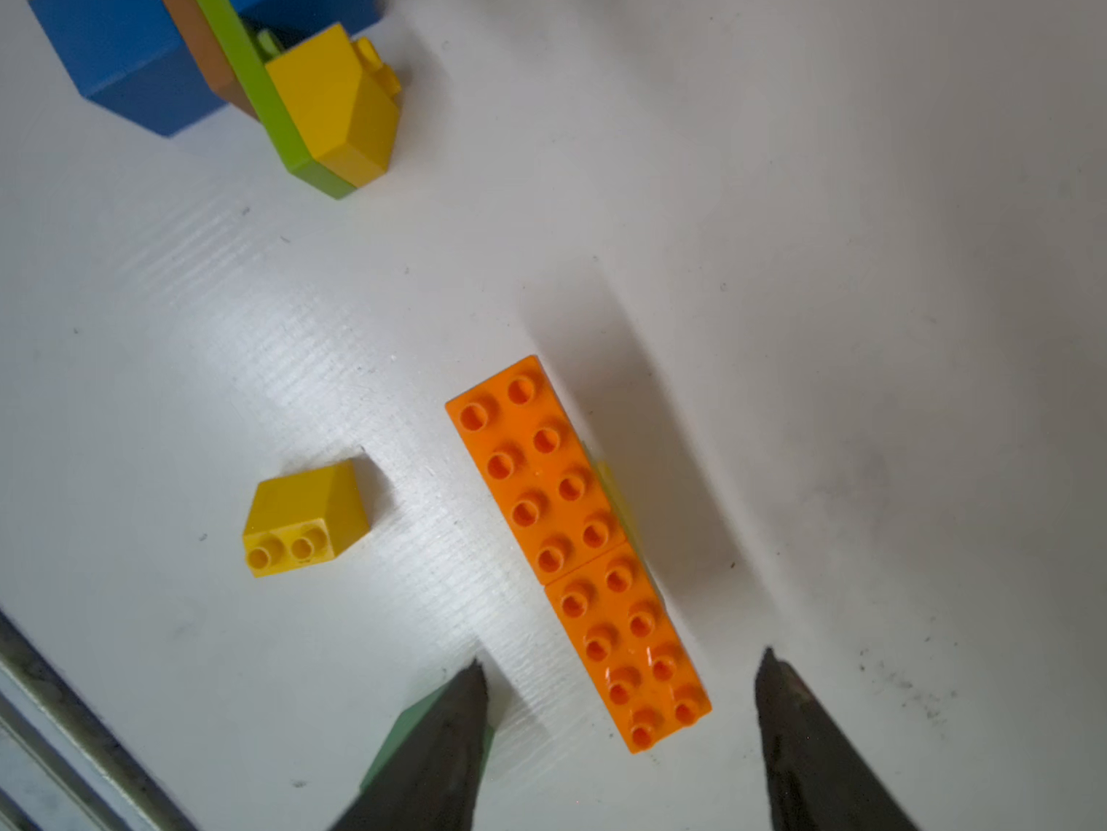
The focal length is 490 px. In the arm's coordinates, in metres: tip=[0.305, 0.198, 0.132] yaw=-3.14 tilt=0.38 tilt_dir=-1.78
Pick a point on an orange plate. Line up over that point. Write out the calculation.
Orange plate: at (606, 601)
Where the gripper would land: (596, 567)
Gap right in the image ≈ 0.003 m
Gap up in the image ≈ -0.011 m
Image right, in the arm's axes = (cos(yaw), sin(yaw)) = (cos(-3.14), sin(-3.14)) = (-1.000, -0.002)
Image up, in the arm's axes = (-sin(yaw), cos(yaw)) = (0.002, -1.000)
Move = gap right × image right + gap up × image up = 0.003 × (-1.000, -0.002) + (-0.011) × (0.002, -1.000) = (-0.003, 0.011) m
New position = tip + move = (0.305, 0.198) + (-0.003, 0.011) = (0.302, 0.209) m
Length of the move = √((-0.003)² + 0.011²) = 0.011 m
Lined up to begin with (within 0.02 m)? 0.011 < 0.02, so yes
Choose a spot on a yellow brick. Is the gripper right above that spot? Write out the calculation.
Yellow brick: at (305, 525)
Where the gripper would land: (596, 567)
Gap right in the image ≈ -0.108 m
Gap up in the image ≈ 0.005 m
Image right, in the arm's axes = (cos(yaw), sin(yaw)) = (cos(-3.14), sin(-3.14)) = (-1.000, -0.002)
Image up, in the arm's axes = (-sin(yaw), cos(yaw)) = (0.002, -1.000)
Move = gap right × image right + gap up × image up = -0.108 × (-1.000, -0.002) + 0.005 × (0.002, -1.000) = (0.108, -0.005) m
New position = tip + move = (0.305, 0.198) + (0.108, -0.005) = (0.413, 0.193) m
Length of the move = √(0.108² + (-0.005)²) = 0.108 m
Lined up (within 0.02 m)? 0.108 ≥ 0.02, so no
